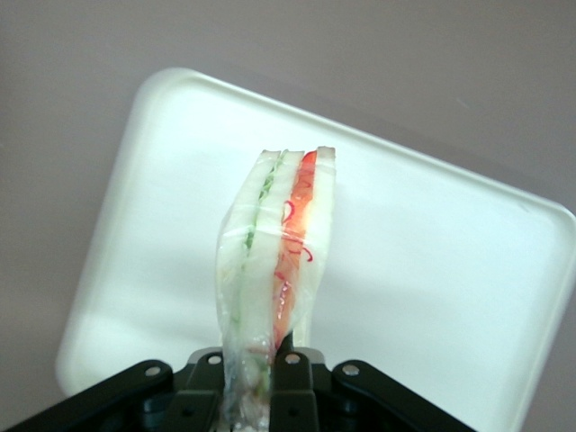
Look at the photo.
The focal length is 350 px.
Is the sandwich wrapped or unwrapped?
Wrapped in clear plastic.
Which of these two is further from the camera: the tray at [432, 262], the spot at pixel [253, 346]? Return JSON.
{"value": "tray at [432, 262]"}
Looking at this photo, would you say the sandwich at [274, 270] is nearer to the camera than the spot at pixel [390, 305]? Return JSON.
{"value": true}
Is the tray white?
Yes, it's white.
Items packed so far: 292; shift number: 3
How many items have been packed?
292 items.
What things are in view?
A wrapped sandwich, a white tray, a grey surface and a black gripper.
